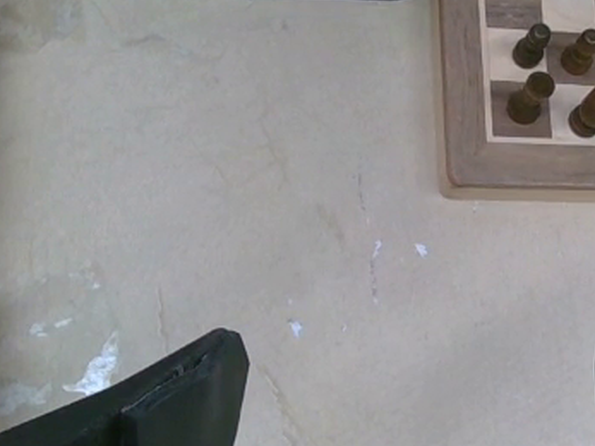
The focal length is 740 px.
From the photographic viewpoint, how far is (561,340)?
0.351 metres

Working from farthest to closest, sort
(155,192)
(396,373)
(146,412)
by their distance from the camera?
(155,192) → (396,373) → (146,412)

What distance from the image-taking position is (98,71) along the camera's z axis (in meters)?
0.388

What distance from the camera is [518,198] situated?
0.366 metres

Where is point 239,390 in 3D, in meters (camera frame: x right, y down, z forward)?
(-0.010, 0.032, 0.148)

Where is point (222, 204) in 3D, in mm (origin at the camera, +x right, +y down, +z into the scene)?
(-34, -9, 371)

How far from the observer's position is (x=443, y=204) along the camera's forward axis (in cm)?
37.0

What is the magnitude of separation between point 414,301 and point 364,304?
24 mm

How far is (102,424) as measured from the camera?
10.0cm

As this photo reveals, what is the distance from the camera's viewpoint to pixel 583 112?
0.333m

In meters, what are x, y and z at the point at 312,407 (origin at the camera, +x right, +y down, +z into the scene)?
(0.008, 0.085, 0.346)

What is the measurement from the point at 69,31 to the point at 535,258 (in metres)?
0.257

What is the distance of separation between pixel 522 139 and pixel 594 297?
0.090 metres

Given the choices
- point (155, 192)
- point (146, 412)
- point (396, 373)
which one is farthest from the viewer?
point (155, 192)

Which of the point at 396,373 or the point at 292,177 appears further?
the point at 292,177

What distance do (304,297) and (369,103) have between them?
0.105 m

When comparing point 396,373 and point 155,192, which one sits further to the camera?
point 155,192

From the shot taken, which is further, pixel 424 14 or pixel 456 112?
pixel 424 14

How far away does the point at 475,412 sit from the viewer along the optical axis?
34.4 cm

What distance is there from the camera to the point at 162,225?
1.209 ft

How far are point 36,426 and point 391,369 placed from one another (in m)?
0.262

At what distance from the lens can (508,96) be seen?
1.169 ft

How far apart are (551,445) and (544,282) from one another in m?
0.080
